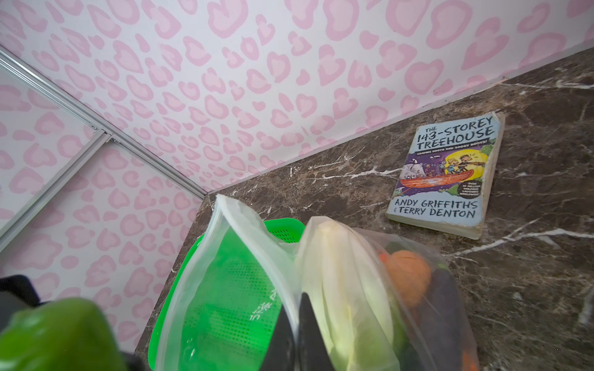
Question: Camera-to-spot at pixel (338, 147) range?
Answer: 57.1 centimetres from the camera.

Question: What distance separates the spot at pixel (89, 187) from the spot at pixel (508, 269)?
Answer: Close to 101.7 centimetres.

Question: For this image, is the spot at pixel (106, 42) less than 100 centimetres away from the camera?
Answer: yes

Question: Need depth of the spot at pixel (181, 91) from the camera.
Answer: Estimated at 58.7 centimetres.

Question: Let me know the depth of the spot at pixel (89, 187).
Answer: 66.7 centimetres, roughly.

Question: Give me the range from the camera to the spot at pixel (508, 269).
Answer: Estimated at 26.0 centimetres.

